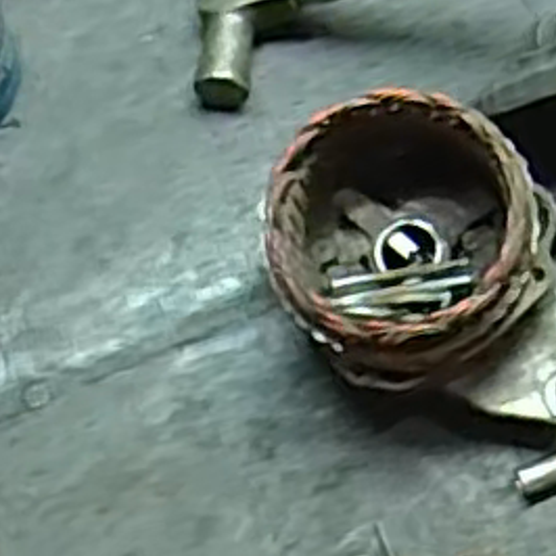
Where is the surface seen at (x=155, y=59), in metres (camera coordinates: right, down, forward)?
(-0.064, -0.115, 0.638)

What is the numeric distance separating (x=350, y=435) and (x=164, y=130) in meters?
0.18

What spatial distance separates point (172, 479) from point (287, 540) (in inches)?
2.33

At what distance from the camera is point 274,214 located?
49.2 cm

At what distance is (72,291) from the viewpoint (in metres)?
0.59

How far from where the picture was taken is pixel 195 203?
603 millimetres

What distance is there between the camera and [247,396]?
0.57 metres

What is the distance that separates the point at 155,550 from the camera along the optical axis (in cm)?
54.4

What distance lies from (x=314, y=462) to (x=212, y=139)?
174mm

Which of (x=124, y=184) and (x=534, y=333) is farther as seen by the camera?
(x=124, y=184)

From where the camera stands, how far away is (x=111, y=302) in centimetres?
58.8

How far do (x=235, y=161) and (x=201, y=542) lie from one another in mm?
186

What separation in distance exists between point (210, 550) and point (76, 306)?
13.3 cm

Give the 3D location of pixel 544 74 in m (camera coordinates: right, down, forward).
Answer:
(0.121, -0.092, 0.534)

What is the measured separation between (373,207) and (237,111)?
10.9cm

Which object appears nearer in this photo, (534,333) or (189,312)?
(534,333)

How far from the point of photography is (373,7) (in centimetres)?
64.6

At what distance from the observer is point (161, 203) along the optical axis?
0.61 meters

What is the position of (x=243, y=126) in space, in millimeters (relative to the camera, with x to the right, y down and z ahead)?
(-17, -78, 618)

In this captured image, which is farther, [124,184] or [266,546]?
[124,184]

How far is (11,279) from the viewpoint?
59.2 centimetres
